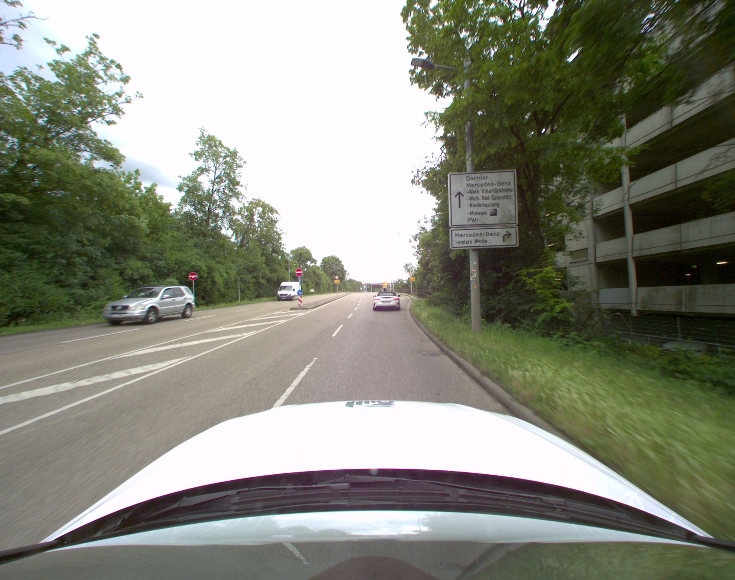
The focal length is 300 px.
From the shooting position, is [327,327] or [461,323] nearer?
[461,323]

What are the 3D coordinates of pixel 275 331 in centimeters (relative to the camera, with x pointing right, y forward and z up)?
(-315, 1022, -143)

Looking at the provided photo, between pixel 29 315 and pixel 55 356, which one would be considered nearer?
pixel 55 356

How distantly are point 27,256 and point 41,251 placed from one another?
65 centimetres

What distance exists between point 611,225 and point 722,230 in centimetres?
689

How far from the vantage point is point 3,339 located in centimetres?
908

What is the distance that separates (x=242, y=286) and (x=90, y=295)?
18014 millimetres

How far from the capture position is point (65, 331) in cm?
1076

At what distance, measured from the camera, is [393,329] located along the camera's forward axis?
10.5 m

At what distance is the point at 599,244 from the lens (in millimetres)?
18677

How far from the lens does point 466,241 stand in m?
8.64

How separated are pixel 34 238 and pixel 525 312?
19.9 m

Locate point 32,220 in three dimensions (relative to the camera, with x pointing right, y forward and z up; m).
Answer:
(-17.30, 15.29, 3.54)

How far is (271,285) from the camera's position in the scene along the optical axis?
4417 centimetres

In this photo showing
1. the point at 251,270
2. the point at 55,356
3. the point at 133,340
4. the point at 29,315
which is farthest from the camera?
the point at 251,270

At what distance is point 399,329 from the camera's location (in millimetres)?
10608

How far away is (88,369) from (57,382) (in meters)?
0.76

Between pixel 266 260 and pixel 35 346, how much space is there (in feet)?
119

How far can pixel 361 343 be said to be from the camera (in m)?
8.15

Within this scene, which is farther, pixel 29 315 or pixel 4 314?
pixel 29 315

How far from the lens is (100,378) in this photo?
17.0 ft

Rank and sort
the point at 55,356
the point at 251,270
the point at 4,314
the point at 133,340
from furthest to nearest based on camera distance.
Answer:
the point at 251,270, the point at 4,314, the point at 133,340, the point at 55,356

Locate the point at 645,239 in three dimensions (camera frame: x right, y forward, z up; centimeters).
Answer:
(1449, 1563, 258)
